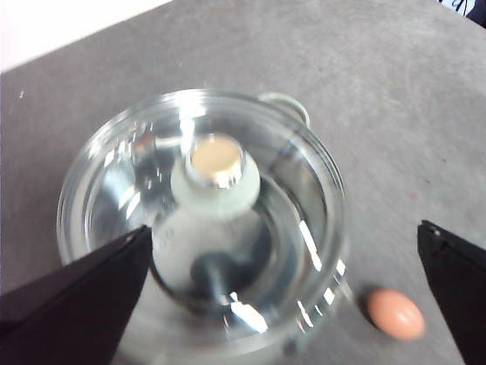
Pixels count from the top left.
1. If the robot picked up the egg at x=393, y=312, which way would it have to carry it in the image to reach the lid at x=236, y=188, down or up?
Up.
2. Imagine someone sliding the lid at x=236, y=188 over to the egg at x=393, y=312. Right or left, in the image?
Right.
